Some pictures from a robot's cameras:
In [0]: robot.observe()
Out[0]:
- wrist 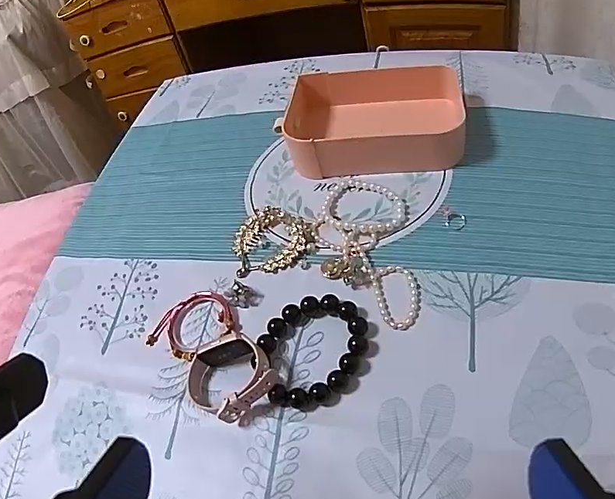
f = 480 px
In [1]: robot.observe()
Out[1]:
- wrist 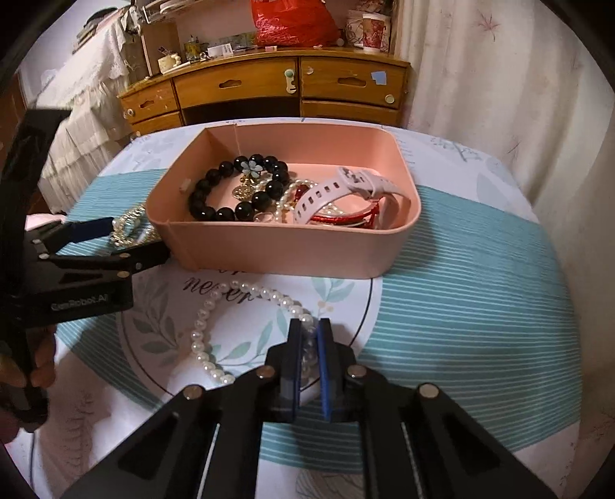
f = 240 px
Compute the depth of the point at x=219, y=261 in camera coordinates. 14.4 cm
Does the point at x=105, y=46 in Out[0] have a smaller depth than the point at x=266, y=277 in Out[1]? No
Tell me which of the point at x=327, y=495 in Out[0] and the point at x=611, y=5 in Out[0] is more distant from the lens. The point at x=611, y=5 in Out[0]
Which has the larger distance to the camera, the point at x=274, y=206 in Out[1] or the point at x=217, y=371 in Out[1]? The point at x=274, y=206 in Out[1]
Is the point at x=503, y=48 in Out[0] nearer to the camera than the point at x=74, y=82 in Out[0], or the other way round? The point at x=503, y=48 in Out[0]
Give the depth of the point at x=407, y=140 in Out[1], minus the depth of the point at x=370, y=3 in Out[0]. -74.3 cm
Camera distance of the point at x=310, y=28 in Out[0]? 115.6 cm
